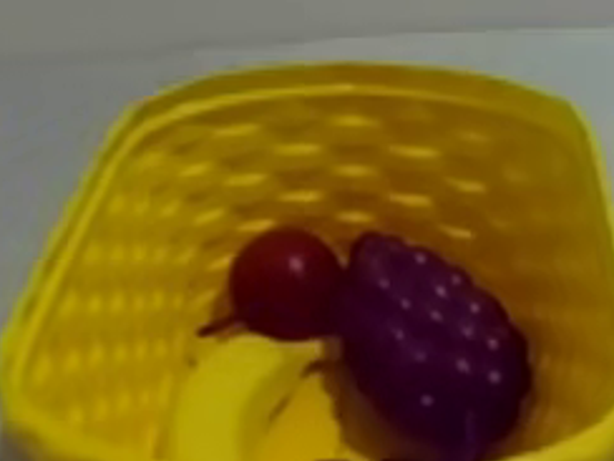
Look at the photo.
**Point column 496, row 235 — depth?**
39.7 cm

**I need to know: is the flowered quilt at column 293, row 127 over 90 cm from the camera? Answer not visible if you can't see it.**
not visible

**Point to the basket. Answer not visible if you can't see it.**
column 132, row 265

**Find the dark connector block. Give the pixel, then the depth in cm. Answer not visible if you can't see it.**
not visible

